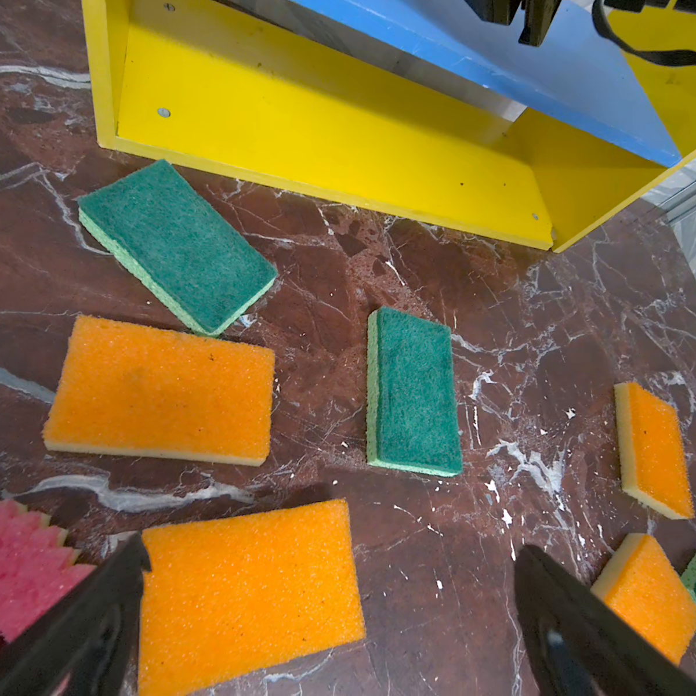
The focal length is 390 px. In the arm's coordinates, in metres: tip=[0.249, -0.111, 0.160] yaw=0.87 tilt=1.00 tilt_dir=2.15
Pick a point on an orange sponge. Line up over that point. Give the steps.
Orange sponge: at (249, 596)
Spot straight below the gripper: (217, 567)
Gap right in the image ≈ 0.018 m
Gap up in the image ≈ -0.014 m
Image right, in the arm's axes = (cos(yaw), sin(yaw)) = (cos(0.87), sin(0.87)) = (0.645, 0.764)
Image up, in the arm's axes = (-sin(yaw), cos(yaw)) = (-0.764, 0.645)
Move = gap right × image right + gap up × image up = 0.018 × (0.645, 0.764) + (-0.014) × (-0.764, 0.645) = (0.022, 0.005) m
New position = tip + move = (0.249, -0.111) + (0.022, 0.005) = (0.271, -0.106) m
Distance to move = √(0.022² + 0.005²) = 0.023 m
Lined up before moving (within 0.02 m)? 0.023 ≥ 0.02, so no
